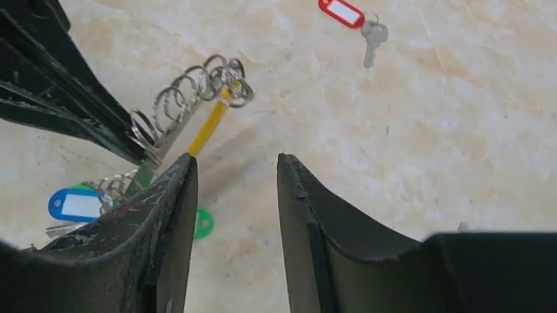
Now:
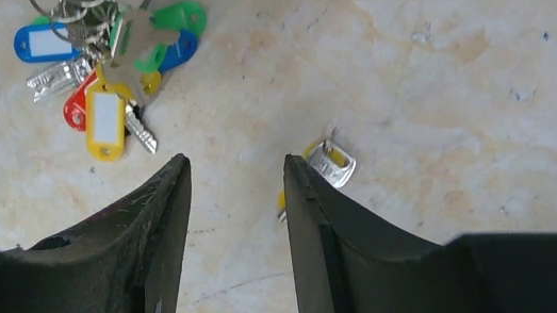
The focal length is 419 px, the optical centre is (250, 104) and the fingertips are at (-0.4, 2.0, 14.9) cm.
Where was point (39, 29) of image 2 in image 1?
[78, 193]
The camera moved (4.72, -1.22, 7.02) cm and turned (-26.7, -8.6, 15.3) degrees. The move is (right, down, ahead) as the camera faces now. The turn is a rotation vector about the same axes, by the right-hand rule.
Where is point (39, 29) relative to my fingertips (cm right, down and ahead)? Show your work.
Match in image 1: (78, 193)
Lens distortion: small
With the camera's turn undone = (78, 193) rotated by (26.7, 8.6, -15.3) degrees = (151, 29)
Disparity in x = 151 - 39 = 112 px
Pixels from centre = 151 - 250 = -99 px
Depth = (focal length * move right - pixels from centre * move ahead) / disparity = (419 * 4.72 - (-99) * 7.02) / 112 = (1977.68 - (-694.98)) / 112 = 2672.66 / 112 = 23.9 cm
Right of the camera = (x - centre x) * depth / focal length = (39 - 250) * 23.9 / 419 = -12.0 cm
Down from the camera = (y - centre y) * depth / focal length = (29 - 104) * 23.9 / 419 = -4.3 cm
From the fingertips = (right, down, depth) - fingertips = (-12.0, -4.3, 23.9) - (-0.4, 2.0, 14.9) = (-11.6, -6.3, 9.0) cm
Would closing now pinch that exact spot? no
